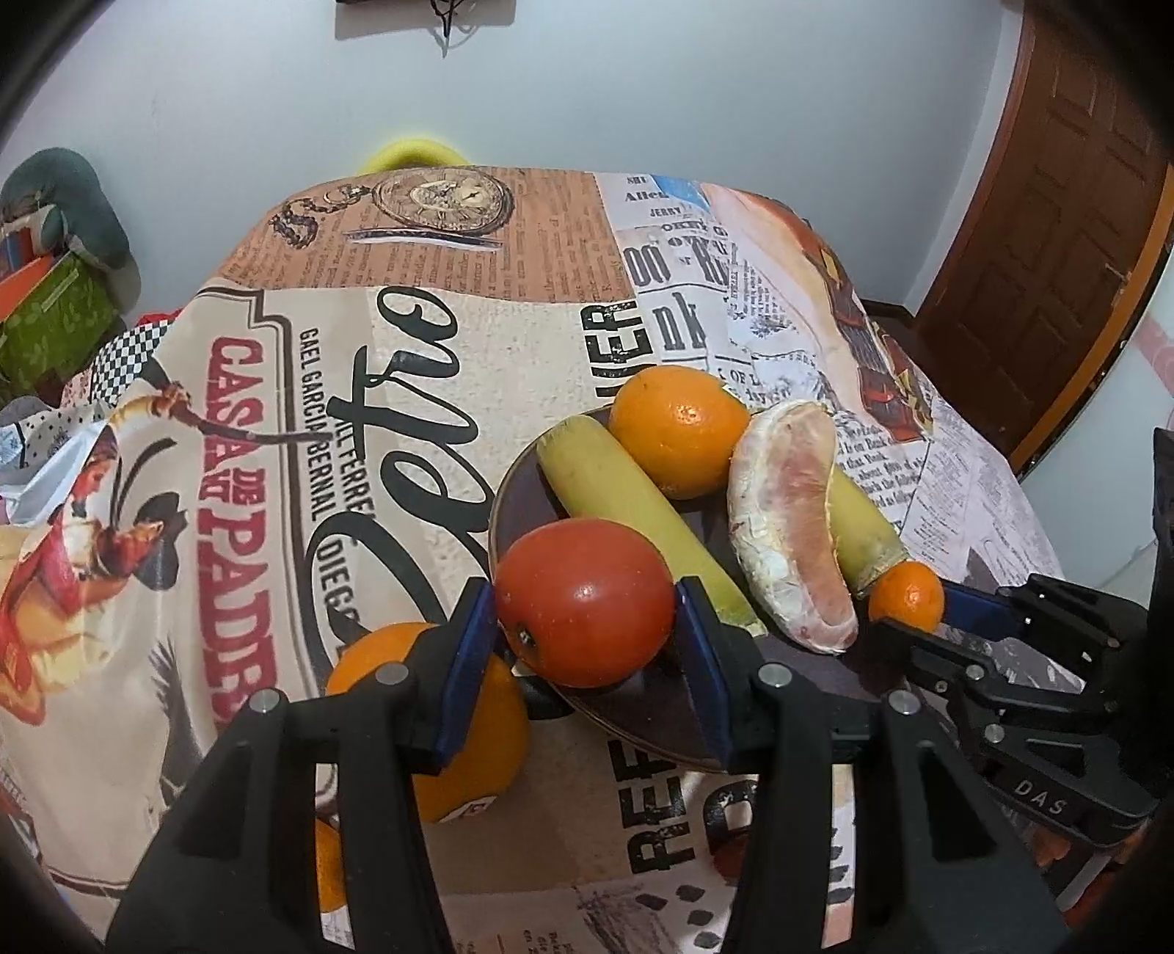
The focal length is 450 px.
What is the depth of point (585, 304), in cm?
31.3
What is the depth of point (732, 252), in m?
0.358
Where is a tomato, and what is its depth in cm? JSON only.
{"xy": [585, 594], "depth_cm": 10.5}
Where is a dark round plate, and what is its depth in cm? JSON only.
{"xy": [646, 710], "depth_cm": 12.8}
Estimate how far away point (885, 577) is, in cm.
14.8
